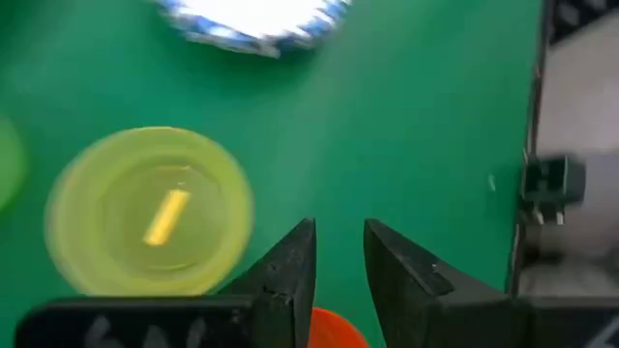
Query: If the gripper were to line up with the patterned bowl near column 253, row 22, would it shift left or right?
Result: Left.
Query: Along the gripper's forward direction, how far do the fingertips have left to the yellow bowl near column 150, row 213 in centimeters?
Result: 12.4 centimeters.
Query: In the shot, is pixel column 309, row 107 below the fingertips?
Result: No.
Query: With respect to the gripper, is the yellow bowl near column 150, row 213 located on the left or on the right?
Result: Left.
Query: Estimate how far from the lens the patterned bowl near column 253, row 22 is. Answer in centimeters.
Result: 24.7 centimeters.
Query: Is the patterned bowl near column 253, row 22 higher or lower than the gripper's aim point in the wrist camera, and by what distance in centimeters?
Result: 8.6 centimeters up.
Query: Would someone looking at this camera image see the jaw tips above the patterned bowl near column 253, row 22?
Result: No.
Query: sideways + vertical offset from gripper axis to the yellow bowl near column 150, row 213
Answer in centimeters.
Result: 13.8 centimeters left and 5.5 centimeters down.
